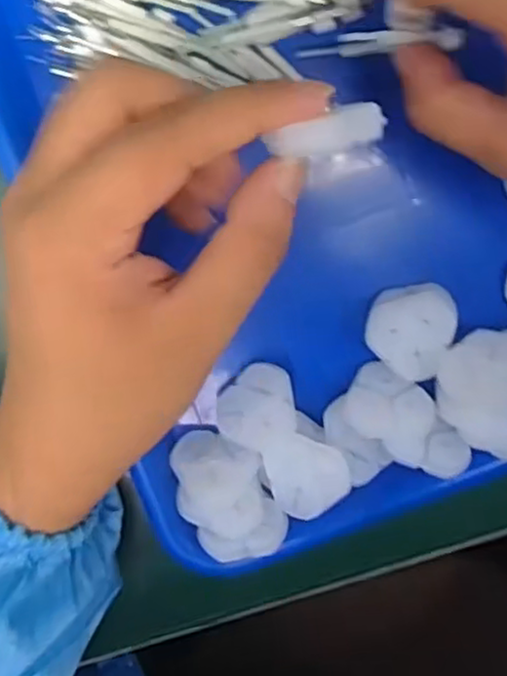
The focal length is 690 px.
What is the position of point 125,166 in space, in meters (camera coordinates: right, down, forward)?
(-0.035, -0.047, 0.182)

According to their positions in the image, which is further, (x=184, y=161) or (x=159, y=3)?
(x=159, y=3)

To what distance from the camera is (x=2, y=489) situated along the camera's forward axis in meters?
0.236

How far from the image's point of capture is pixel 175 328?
210 millimetres

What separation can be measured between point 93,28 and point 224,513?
20.7cm

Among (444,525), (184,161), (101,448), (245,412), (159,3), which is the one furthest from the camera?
(444,525)

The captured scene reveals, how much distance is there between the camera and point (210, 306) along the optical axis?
0.687ft

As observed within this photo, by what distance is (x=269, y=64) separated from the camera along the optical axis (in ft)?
0.909

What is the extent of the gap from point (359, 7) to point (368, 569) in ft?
0.905

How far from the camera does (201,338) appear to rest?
215 mm

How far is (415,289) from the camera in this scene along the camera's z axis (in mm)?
307

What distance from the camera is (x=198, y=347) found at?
217 mm

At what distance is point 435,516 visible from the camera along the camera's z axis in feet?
1.228

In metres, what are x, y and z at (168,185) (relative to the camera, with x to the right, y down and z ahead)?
(-0.024, -0.042, 0.187)

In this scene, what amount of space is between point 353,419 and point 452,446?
44mm

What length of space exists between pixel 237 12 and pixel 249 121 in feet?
0.348

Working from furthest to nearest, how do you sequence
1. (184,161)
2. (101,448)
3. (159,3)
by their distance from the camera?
1. (159,3)
2. (101,448)
3. (184,161)

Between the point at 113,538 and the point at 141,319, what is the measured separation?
11.4 cm

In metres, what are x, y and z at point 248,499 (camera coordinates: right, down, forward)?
(-0.003, 0.066, 0.305)

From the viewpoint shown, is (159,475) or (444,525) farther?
(444,525)

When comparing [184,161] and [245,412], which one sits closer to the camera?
[184,161]

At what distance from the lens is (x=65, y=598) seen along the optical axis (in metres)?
0.248

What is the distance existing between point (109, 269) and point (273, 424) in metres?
0.131
